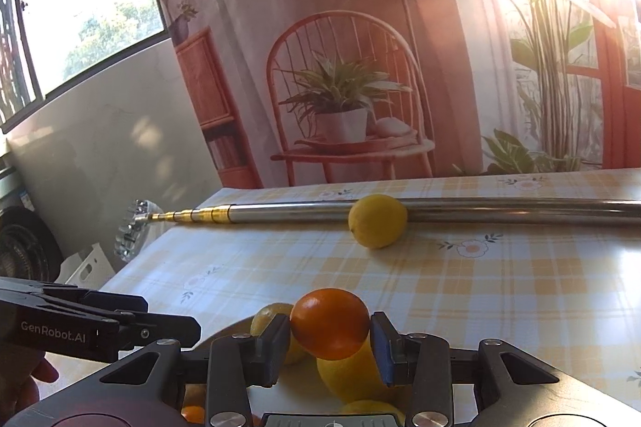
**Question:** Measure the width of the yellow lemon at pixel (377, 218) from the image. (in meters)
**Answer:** 0.060 meters

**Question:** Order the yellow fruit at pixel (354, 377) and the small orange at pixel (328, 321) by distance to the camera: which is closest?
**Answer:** The small orange

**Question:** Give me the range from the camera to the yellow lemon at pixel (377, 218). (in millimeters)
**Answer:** 337 millimeters

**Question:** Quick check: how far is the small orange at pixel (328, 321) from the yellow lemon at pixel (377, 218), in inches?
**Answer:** 8.4 inches

